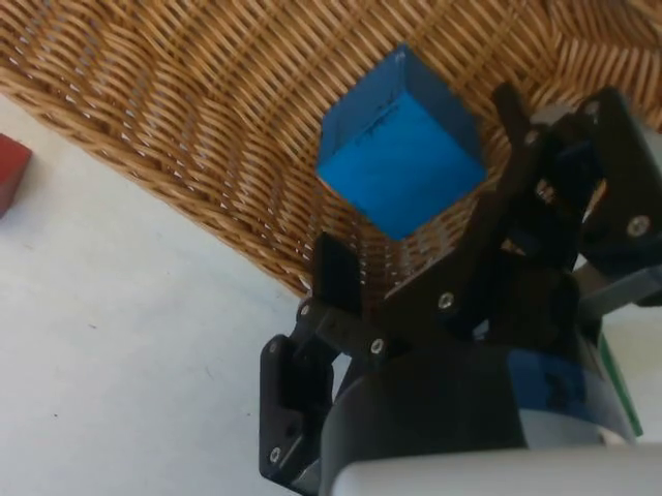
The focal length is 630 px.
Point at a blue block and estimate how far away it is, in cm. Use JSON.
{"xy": [402, 144], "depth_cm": 24.0}
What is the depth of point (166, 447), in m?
0.505
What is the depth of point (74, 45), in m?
0.256
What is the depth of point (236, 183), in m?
0.285
